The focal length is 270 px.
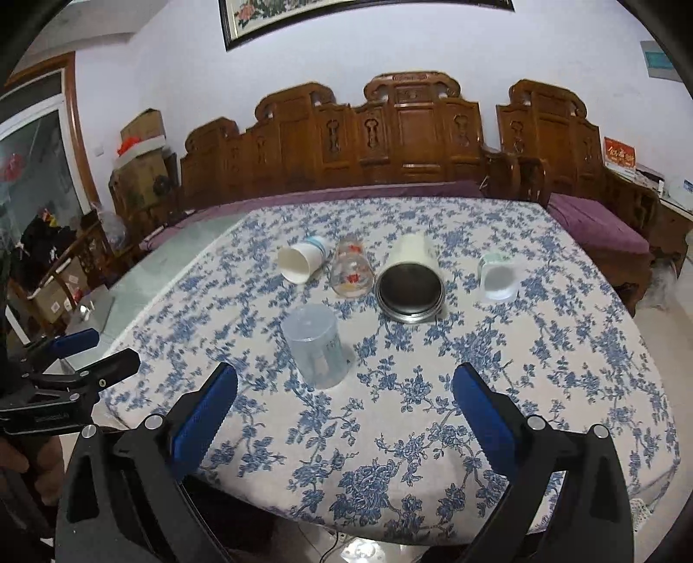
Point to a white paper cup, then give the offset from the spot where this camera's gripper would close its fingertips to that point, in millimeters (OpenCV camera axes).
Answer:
(301, 261), offset (-76, -89, 324)

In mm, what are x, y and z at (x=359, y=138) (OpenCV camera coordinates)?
(79, -847, 1301)

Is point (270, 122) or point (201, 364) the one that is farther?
point (270, 122)

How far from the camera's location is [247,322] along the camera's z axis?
406 mm

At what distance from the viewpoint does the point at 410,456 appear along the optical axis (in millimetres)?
209

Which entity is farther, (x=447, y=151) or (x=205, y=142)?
(x=205, y=142)

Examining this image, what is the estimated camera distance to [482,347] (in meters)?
0.296

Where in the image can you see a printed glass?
[352, 271]

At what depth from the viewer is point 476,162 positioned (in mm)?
1160

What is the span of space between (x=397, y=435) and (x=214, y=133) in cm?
205.2

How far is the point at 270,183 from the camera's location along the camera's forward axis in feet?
5.098

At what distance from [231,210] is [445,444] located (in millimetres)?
1625

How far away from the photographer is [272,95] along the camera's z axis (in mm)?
1284

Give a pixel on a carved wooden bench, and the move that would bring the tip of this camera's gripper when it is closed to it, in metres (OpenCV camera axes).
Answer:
[390,143], offset (0.243, -0.836, 1.135)

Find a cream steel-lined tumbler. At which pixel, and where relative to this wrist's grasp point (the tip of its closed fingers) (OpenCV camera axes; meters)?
[412, 277], offset (0.090, -0.056, 0.227)

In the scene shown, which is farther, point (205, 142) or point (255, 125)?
point (205, 142)

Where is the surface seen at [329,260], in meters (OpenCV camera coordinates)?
(-0.030, -0.062, 0.524)

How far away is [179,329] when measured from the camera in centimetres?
41.6

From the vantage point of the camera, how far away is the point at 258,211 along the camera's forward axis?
905mm

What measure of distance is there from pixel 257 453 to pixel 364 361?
16.5 cm

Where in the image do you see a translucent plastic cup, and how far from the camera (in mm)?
[316, 344], 252 mm

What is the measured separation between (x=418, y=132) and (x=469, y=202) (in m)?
0.767

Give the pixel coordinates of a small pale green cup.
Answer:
(498,277)
